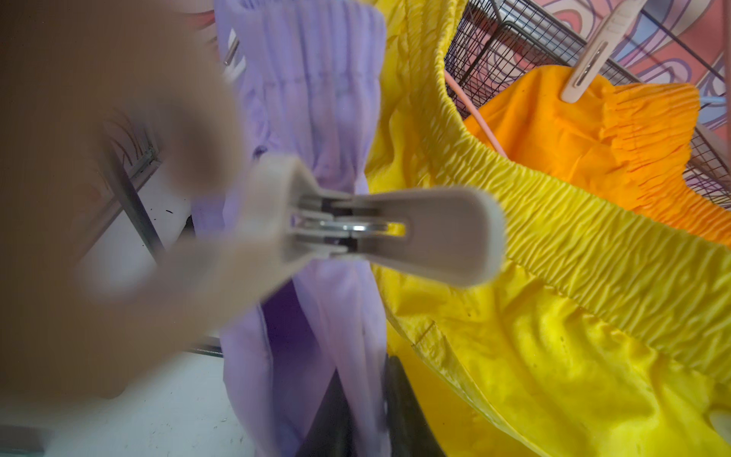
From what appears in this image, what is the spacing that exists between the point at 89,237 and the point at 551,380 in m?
0.618

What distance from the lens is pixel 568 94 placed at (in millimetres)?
196

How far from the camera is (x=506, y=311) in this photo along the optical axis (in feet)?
0.476

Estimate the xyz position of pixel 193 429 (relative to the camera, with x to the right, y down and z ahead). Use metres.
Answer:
(-0.234, 0.259, 0.344)

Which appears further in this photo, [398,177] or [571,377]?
[398,177]

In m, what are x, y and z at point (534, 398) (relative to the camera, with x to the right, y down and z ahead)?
(0.083, 0.081, 0.127)

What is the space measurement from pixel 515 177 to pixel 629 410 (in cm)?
10.5

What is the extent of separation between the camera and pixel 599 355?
11.9cm

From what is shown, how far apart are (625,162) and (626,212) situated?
4.47 inches

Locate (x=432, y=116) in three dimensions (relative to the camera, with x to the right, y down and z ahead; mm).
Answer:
(36, -55, 138)

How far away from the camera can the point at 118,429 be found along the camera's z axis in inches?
12.58

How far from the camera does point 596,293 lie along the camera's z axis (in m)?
0.119

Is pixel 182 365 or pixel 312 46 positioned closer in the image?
pixel 312 46

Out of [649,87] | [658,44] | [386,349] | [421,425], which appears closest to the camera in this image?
[421,425]

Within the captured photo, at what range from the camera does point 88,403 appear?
0.317 m

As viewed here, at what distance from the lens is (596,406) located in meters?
0.115

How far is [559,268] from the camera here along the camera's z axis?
127mm

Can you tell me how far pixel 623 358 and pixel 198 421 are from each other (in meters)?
0.463

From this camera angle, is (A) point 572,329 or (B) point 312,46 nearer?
(B) point 312,46

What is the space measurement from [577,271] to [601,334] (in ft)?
0.094

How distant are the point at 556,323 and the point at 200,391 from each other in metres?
0.446

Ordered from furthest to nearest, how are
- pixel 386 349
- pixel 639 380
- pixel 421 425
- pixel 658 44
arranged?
pixel 658 44, pixel 639 380, pixel 386 349, pixel 421 425

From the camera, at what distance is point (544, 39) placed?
32.9cm
